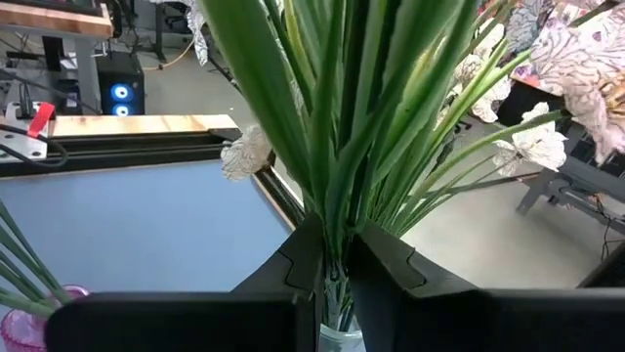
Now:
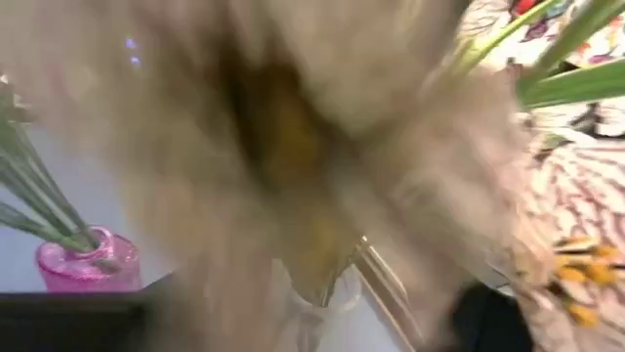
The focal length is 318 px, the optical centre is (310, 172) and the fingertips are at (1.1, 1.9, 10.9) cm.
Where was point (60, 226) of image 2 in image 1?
[28, 291]
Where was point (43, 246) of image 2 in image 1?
[10, 315]
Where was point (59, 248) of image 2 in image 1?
[26, 315]
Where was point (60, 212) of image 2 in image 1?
[29, 274]
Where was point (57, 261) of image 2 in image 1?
[24, 330]
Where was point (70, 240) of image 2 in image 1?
[40, 304]
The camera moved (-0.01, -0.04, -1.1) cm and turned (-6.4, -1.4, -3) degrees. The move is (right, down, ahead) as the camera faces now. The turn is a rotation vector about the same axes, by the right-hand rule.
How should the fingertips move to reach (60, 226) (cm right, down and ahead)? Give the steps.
Match in image 1: (28, 291)
Lens distortion: small, but there's too little parallax to triangulate reliably
Depth by eye ≈ 20.8 cm
Right of the camera ≈ -16.7 cm
Down from the camera ≈ 3.6 cm
Offset = (right, down, depth) - fingertips = (-16.7, 3.6, 20.8) - (1.1, 1.9, 10.9) = (-17.8, 1.7, 9.9) cm
If I closed now, would that point be between the fingertips? no
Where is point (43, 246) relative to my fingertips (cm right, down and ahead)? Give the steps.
Match in image 1: (10, 315)
Lens distortion: small, but there's too little parallax to triangulate reliably
Depth by eye ≈ 22.8 cm
Right of the camera ≈ -19.5 cm
Down from the camera ≈ 5.4 cm
Offset = (right, down, depth) - fingertips = (-19.5, 5.4, 22.8) - (1.1, 1.9, 10.9) = (-20.6, 3.5, 11.9) cm
If I closed now, would that point be between the fingertips? no
